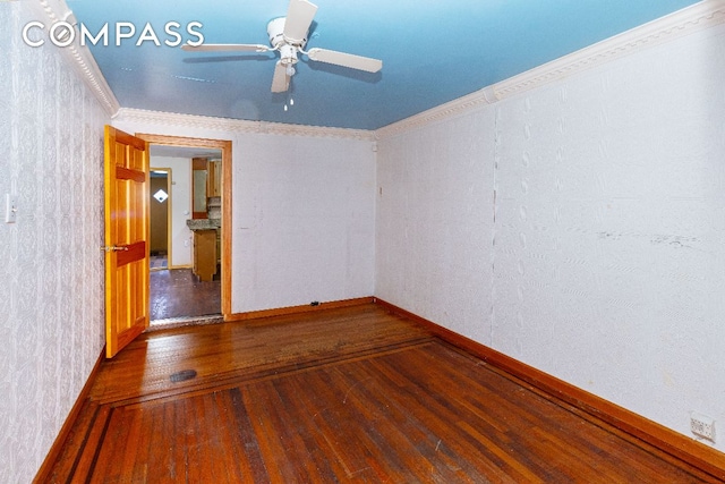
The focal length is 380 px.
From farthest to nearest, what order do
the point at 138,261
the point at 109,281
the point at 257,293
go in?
the point at 257,293 > the point at 138,261 > the point at 109,281

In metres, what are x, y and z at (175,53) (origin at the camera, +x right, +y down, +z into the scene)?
(-1.28, -1.29, 2.62)

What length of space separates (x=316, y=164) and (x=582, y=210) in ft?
10.7

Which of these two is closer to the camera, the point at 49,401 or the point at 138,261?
the point at 49,401

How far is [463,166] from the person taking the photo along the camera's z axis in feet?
12.4

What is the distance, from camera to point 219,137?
14.7 ft

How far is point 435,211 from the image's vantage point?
4.22 m

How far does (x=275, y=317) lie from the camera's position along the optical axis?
4789 mm

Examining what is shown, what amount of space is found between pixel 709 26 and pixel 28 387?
3.82 m

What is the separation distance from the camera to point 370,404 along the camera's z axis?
2709 millimetres

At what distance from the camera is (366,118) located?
4492mm

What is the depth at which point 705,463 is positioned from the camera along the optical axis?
2047mm

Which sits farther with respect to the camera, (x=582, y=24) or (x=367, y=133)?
(x=367, y=133)

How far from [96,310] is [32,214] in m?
1.53

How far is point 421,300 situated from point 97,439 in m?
3.21

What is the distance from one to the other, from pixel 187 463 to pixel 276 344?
5.85 feet

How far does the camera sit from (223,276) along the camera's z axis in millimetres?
4598

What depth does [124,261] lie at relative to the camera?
3414 millimetres

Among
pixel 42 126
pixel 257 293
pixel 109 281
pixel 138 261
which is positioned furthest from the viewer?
pixel 257 293

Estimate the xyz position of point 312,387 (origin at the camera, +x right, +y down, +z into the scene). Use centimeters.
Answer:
(-39, 111, 294)

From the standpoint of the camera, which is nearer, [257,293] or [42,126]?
[42,126]

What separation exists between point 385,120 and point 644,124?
9.16ft

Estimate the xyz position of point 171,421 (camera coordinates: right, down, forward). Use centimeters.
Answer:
(-123, 116, 248)
